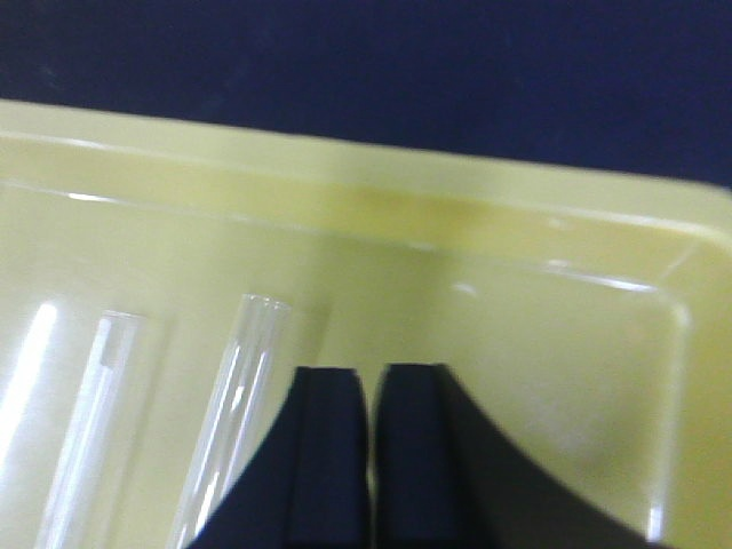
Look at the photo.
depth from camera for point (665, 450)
7.1 in from the camera.
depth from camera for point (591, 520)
2.7 in from the camera.
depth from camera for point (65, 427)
8.7 in from the camera.
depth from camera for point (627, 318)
7.5 in from the camera.
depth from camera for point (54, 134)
8.5 in from the camera.
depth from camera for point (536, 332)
7.7 in from the camera.
